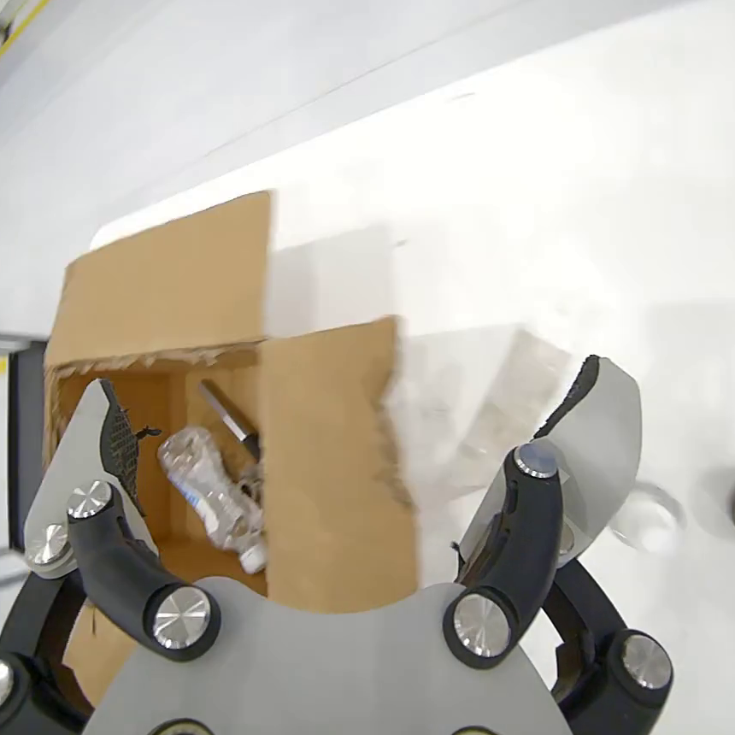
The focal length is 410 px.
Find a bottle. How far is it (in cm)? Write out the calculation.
Location: (189, 456)
Endpoints: (198, 514), (238, 488)
Span in pixels = √((238 - 198)² + (514 - 488)²) = 48 px
Actual span ≈ 5.3 cm
Depth = focal length · actual span / span in pixels = 410 · 5.3 / 48 = 45.3 cm
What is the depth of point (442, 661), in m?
0.06
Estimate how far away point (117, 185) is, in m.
1.85
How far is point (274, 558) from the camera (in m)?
0.27
